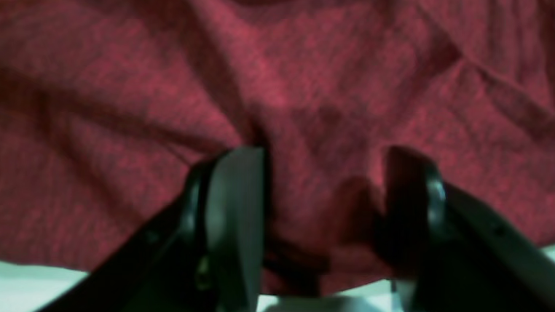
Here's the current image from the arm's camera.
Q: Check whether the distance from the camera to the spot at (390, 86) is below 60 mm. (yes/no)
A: no
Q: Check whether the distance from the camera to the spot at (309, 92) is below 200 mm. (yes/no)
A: yes
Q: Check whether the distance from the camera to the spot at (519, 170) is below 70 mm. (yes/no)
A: no
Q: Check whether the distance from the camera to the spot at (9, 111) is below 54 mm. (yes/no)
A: no
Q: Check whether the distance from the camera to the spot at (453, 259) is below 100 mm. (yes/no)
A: yes
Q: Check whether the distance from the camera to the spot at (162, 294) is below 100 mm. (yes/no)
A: yes
